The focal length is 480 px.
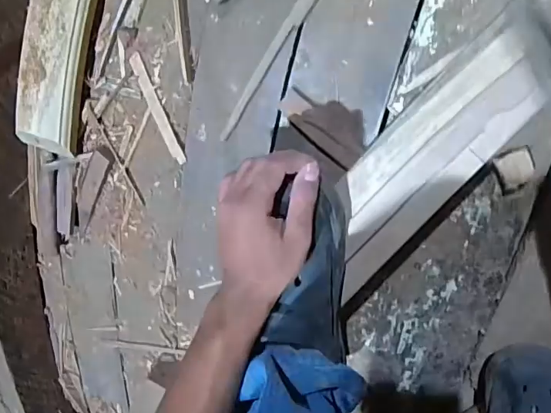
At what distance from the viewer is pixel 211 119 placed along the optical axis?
521mm

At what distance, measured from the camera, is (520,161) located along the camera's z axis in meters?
0.419

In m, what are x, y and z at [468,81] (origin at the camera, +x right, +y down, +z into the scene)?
(0.160, -0.111, 0.376)

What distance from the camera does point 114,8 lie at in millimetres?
512

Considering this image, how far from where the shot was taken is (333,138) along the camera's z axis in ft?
1.563

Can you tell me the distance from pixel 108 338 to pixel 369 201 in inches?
20.10

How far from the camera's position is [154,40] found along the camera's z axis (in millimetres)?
509

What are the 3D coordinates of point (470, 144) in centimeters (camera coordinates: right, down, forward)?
(16.9, -5.7, 39.0)

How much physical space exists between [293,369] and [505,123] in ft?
0.914

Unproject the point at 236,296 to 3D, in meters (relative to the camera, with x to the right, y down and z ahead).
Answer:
(-0.032, 0.067, 0.363)

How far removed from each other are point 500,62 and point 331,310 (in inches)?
10.53

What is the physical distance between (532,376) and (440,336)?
0.130 metres

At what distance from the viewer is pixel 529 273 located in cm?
46.3

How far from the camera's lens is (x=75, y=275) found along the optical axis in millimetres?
693

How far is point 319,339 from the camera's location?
16.15 inches

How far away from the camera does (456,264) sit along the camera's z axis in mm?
486

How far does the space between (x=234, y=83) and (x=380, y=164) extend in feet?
0.601
